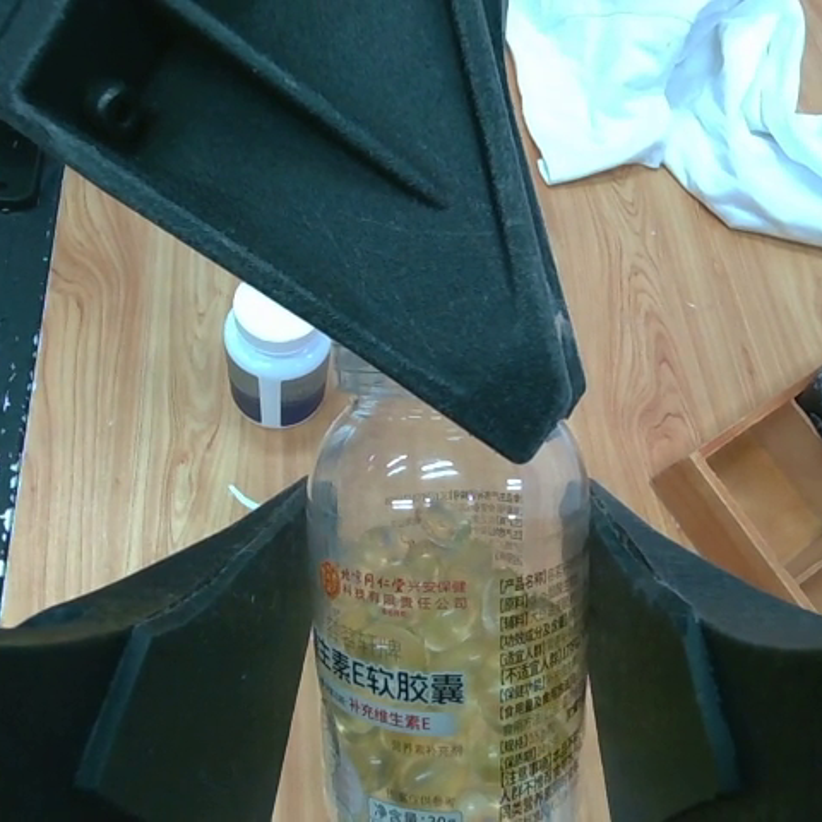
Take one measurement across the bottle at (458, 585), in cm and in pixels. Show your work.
Actual span: about 4.8 cm
Edges: (317, 585), (584, 585)
Apparent span = 584 - 317 = 267 px
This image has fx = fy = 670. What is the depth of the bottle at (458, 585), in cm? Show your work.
Depth = focal length * actual span / apparent span = 670 * 4.8 / 267 = 12.0 cm
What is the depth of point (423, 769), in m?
0.116
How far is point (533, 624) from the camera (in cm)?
11.4
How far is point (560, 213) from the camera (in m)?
0.485
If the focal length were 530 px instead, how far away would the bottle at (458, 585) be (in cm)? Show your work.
Depth = focal length * actual span / apparent span = 530 * 4.8 / 267 = 9.5 cm
